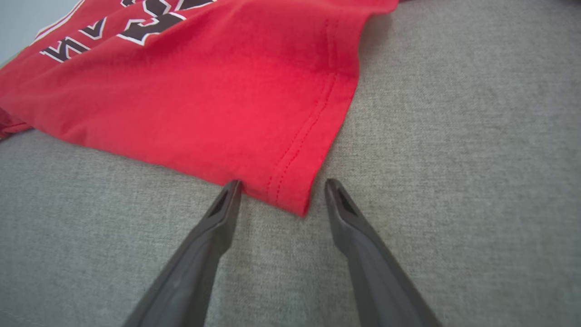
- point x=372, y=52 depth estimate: 0.13m
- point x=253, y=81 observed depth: 0.14m
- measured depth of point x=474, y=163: 0.09m
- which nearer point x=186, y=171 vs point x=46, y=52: Point x=186, y=171
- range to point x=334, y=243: 0.09m
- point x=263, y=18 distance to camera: 0.13m
